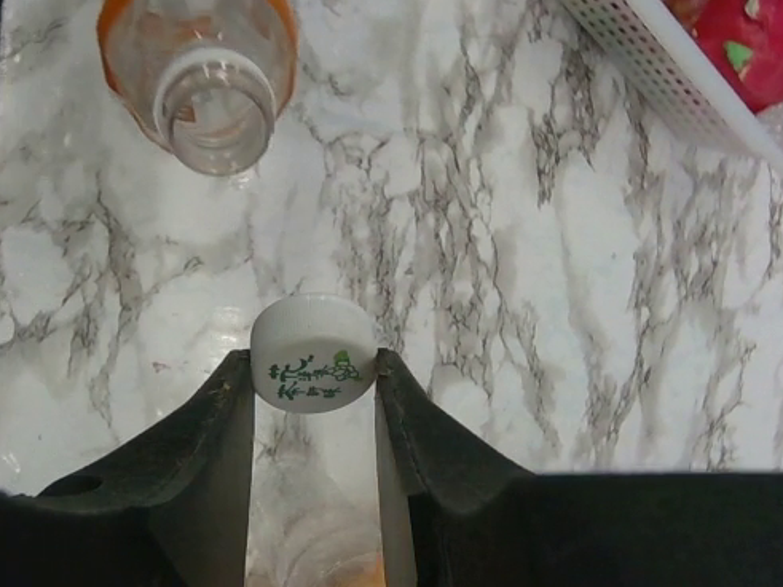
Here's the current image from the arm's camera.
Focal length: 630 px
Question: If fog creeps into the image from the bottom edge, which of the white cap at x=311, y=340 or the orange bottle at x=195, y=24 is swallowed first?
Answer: The white cap.

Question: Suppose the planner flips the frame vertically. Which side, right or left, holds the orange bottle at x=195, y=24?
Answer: Left.

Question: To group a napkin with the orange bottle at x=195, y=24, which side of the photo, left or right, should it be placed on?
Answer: Left.

